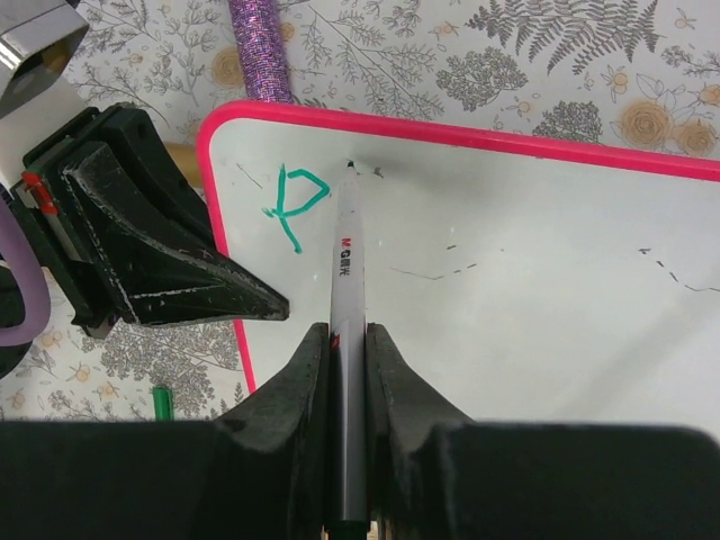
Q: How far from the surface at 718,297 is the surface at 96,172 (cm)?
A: 26.9
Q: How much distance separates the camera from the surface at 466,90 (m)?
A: 0.420
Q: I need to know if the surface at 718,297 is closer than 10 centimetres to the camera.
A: no
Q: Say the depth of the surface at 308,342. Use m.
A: 0.126
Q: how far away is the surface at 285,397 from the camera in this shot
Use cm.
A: 8.9
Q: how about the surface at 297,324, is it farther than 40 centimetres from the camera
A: no
